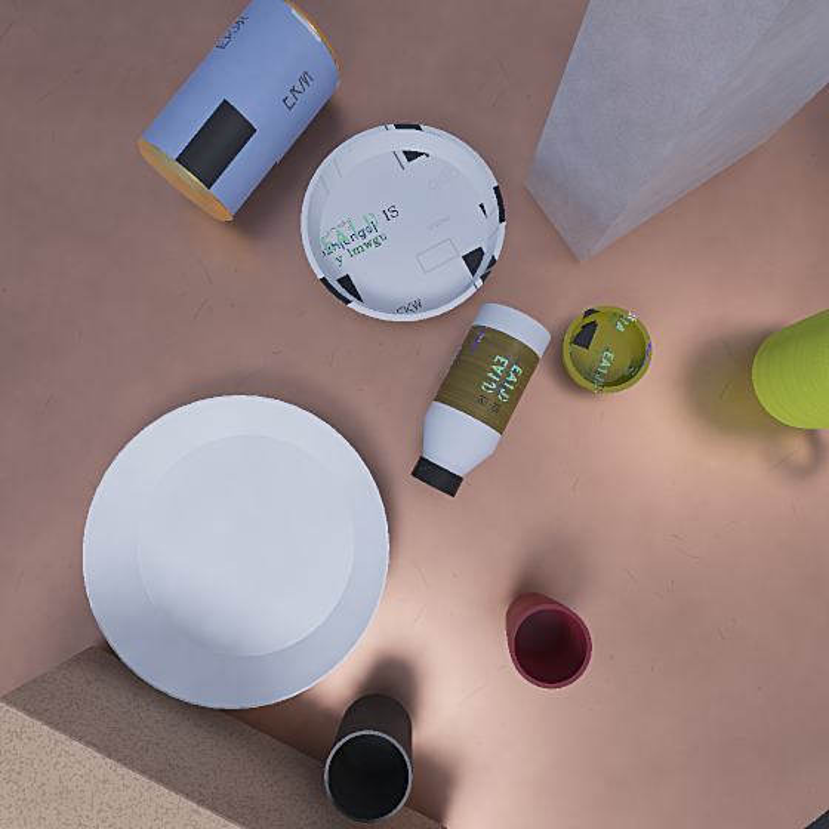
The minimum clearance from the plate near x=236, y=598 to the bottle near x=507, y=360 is 2.2 centimeters.
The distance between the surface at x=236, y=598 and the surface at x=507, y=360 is 22.7 centimeters.
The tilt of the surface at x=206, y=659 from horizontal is 38 degrees.
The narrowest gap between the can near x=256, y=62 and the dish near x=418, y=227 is 2.2 centimeters.
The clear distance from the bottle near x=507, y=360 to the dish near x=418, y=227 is 1.1 centimeters.
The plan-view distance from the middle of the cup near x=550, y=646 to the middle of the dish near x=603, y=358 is 17.8 centimeters.
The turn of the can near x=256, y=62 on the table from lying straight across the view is 53 degrees.
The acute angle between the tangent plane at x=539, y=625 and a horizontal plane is 0 degrees.
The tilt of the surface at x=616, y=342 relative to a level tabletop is 0 degrees.
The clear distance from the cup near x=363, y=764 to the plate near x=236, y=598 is 2.7 centimeters.
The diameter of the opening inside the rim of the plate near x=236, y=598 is 18.6 centimeters.
